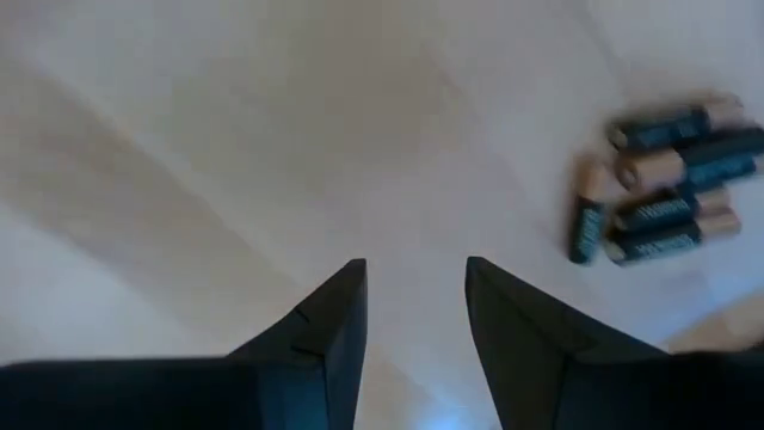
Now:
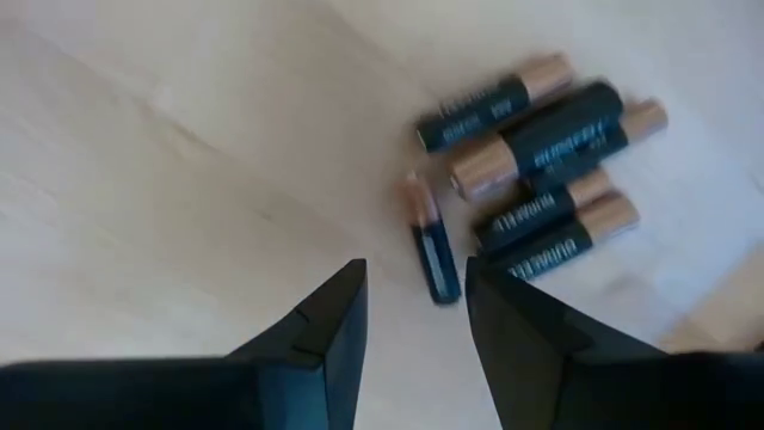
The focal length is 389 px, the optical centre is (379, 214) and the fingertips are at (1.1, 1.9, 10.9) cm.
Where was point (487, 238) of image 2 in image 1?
[629, 220]
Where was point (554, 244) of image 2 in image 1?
[673, 235]
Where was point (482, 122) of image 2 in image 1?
[671, 136]
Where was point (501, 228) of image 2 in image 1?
[641, 215]
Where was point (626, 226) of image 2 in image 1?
[728, 234]
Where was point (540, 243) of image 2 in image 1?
[665, 232]
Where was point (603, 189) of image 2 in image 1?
[720, 204]
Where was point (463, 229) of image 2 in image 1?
[613, 210]
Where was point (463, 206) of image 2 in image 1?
[623, 192]
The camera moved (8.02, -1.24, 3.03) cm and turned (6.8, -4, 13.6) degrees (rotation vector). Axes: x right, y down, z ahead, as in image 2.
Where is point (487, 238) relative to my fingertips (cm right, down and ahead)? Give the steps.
In image 1: (629, 220)
Lens distortion: small
Corrected for the turn = (629, 220) rotated by (-6.8, 4, -13.6) degrees = (669, 202)
Parallax in x = 669 - 487 = 182 px
Pixels from centre = 669 - 379 = 290 px
Depth = (focal length * move right - pixels from centre * move ahead) / parallax = (389 * 8.02 - 290 * 3.03) / 182 = (3119.78 - 878.7) / 182 = 2241.08 / 182 = 12.3 cm
Right of the camera = (x - centre x) * depth / focal length = (487 - 379) * 12.3 / 389 = 3.4 cm
Down from the camera = (y - centre y) * depth / focal length = (238 - 214) * 12.3 / 389 = 0.8 cm
From the fingertips = (right, down, depth) - fingertips = (3.4, 0.8, 12.3) - (1.1, 1.9, 10.9) = (2.3, -1.1, 1.4) cm
Is that point where the fingertips would close? no
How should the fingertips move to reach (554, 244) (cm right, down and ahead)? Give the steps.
In image 1: (673, 235)
Lens distortion: small
Corrected for the turn = (673, 235) rotated by (-6.8, 4, -13.6) degrees = (721, 206)
Parallax in x = 721 - 554 = 167 px
Pixels from centre = 721 - 379 = 342 px
Depth = (focal length * move right - pixels from centre * move ahead) / parallax = (389 * 8.02 - 342 * 3.03) / 167 = (3119.78 - 1036.26) / 167 = 2083.52 / 167 = 12.5 cm
Right of the camera = (x - centre x) * depth / focal length = (554 - 379) * 12.5 / 389 = 5.6 cm
Down from the camera = (y - centre y) * depth / focal length = (244 - 214) * 12.5 / 389 = 1.0 cm
From the fingertips = (right, down, depth) - fingertips = (5.6, 1.0, 12.5) - (1.1, 1.9, 10.9) = (4.5, -0.9, 1.6) cm
Is that point where the fingertips would close? no
